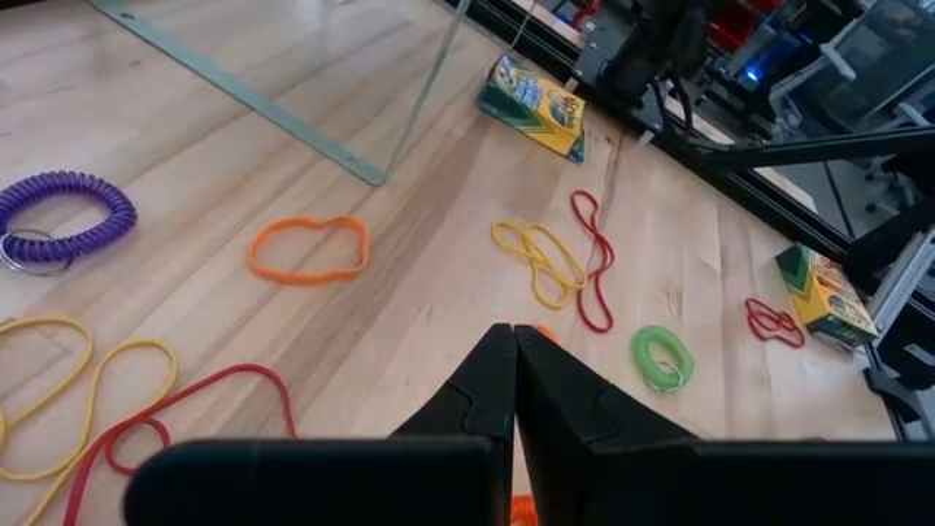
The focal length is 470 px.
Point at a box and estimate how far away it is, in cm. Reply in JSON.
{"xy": [829, 307], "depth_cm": 46.0}
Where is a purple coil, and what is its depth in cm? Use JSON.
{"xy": [31, 250], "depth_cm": 19.6}
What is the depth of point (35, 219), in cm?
20.9
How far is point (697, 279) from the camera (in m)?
0.43
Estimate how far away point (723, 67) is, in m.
3.36
